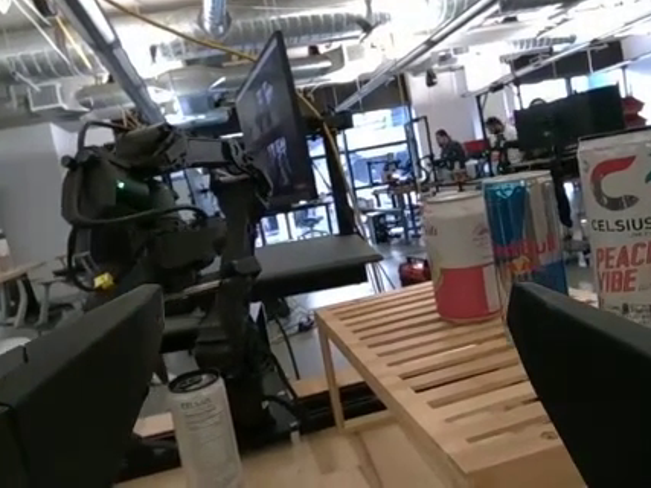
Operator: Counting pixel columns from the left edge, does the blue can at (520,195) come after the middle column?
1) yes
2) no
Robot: 1)
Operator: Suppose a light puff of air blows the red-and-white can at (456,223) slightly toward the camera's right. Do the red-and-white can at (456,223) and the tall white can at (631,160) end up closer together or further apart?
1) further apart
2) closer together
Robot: 2)
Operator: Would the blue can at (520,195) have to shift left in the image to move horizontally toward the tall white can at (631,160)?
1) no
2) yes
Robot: 1)
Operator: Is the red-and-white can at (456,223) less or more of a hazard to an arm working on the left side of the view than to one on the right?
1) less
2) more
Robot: 1)
